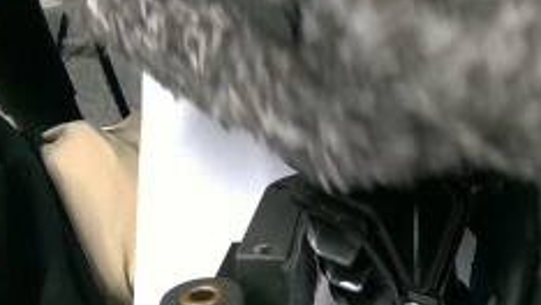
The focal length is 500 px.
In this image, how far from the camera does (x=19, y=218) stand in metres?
0.24

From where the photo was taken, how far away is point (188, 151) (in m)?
0.16

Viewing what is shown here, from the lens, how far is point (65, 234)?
258mm

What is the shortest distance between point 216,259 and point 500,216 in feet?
0.26

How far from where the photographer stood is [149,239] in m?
0.14

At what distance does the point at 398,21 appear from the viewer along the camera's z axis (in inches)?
2.36

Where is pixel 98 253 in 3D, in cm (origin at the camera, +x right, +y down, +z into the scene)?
(-8.5, 5.1, 26.5)

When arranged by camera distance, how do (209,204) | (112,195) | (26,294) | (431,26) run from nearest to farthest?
1. (431,26)
2. (209,204)
3. (26,294)
4. (112,195)

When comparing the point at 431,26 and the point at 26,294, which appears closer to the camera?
the point at 431,26

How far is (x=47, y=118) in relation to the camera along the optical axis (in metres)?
0.47

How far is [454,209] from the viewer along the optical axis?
0.246 ft

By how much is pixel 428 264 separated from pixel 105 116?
3.754ft

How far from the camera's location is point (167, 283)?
0.13 metres

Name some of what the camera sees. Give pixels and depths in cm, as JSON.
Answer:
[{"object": "small dark ridged clip", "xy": [387, 285], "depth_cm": 8.0}]

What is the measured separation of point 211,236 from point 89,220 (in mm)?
153

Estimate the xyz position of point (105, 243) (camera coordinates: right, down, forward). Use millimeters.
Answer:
(-81, 46, 266)

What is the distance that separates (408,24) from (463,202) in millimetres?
31

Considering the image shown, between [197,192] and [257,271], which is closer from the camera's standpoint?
[257,271]
